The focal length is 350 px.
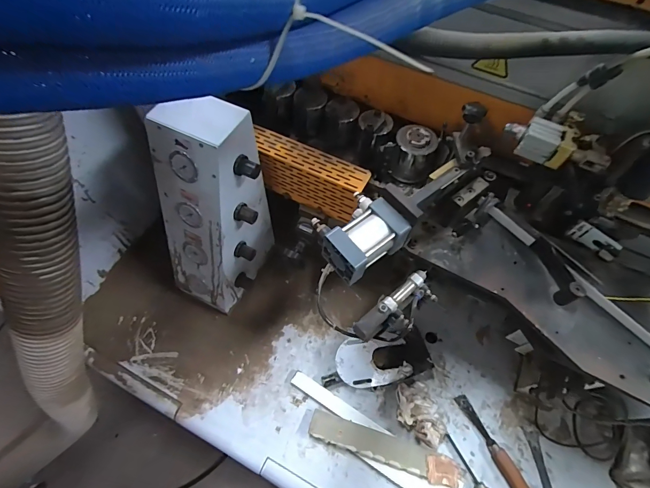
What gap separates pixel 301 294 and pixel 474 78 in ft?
1.984

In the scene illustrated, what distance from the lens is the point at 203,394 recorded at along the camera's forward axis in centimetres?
77.6

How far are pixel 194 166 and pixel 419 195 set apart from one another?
1.219ft

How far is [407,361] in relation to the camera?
31.71 inches

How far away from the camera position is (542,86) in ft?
2.206

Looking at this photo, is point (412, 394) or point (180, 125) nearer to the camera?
point (180, 125)

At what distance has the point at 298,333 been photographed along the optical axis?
33.63 inches

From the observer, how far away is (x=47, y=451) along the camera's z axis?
1.129 m

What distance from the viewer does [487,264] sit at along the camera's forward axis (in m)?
0.609

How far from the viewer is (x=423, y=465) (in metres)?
0.700

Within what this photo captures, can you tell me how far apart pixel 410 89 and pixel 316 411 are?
68.1 cm

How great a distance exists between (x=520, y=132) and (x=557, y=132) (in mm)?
47

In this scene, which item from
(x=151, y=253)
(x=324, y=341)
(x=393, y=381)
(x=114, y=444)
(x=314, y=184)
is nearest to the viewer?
(x=314, y=184)

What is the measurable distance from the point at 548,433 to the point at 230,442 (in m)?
0.698

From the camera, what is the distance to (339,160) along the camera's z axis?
67.8 cm

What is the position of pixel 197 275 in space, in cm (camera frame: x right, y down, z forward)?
(-28.5, 7.0, 77.5)

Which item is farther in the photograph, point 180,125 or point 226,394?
point 226,394

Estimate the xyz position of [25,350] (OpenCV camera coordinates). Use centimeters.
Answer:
(-51.9, 18.4, 60.2)

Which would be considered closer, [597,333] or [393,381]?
[597,333]

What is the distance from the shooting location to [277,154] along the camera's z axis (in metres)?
0.675

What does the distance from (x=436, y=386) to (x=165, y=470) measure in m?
0.980

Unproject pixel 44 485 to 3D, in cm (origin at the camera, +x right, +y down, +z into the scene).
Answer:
(-90.6, 77.8, 112.1)

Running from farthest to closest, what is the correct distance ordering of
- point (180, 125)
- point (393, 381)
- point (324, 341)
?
point (324, 341), point (393, 381), point (180, 125)
